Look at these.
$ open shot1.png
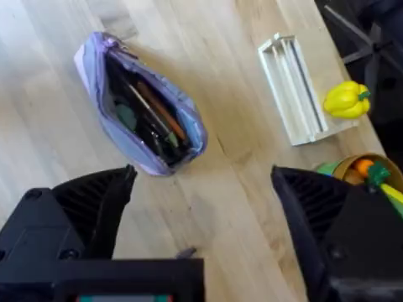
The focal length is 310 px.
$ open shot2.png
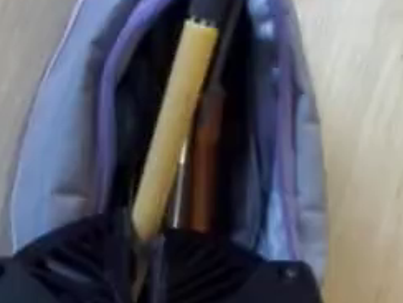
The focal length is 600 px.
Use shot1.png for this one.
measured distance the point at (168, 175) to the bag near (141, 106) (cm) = 11.1
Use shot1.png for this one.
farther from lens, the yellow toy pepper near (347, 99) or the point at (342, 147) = point at (342, 147)
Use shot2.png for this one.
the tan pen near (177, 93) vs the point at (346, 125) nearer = tan pen near (177, 93)
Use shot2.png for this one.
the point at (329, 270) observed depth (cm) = 32.9
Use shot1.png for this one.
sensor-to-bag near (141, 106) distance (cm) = 42.2
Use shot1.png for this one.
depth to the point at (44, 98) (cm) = 42.1
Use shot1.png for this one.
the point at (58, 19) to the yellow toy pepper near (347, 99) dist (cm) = 44.3
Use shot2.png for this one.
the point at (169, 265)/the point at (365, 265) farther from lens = point at (365, 265)
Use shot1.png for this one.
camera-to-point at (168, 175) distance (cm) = 46.0
